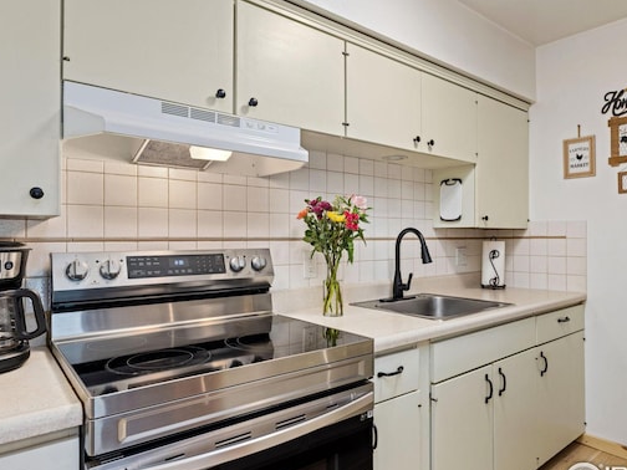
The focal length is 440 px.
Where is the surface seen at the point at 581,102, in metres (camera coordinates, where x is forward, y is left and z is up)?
(2.58, -1.57, 0.77)

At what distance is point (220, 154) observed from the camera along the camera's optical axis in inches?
55.3

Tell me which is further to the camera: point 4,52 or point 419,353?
point 419,353

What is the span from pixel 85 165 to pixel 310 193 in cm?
94

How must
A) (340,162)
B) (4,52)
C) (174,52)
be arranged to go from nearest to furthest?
(4,52) < (174,52) < (340,162)

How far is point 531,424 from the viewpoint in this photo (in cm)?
209

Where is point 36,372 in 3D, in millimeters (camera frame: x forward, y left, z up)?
(1104, 693, -345)

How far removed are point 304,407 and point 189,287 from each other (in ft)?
2.07

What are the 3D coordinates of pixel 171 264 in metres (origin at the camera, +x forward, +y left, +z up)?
(1.53, 0.49, -0.10)

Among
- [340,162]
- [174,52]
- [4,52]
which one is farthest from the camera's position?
[340,162]

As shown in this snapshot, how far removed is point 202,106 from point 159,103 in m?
0.15

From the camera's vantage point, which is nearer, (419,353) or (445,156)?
(419,353)

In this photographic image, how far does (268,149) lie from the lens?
139 cm

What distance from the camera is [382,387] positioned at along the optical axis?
4.72 feet

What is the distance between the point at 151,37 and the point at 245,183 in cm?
67

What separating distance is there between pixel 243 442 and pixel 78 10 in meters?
1.18

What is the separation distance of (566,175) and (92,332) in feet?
8.61

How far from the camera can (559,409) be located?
7.54 feet

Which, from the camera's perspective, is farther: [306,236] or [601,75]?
[601,75]

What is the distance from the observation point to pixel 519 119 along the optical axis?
8.90 ft

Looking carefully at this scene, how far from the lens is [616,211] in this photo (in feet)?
7.97

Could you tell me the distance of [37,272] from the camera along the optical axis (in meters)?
1.38

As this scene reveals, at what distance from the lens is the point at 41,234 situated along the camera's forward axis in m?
1.39
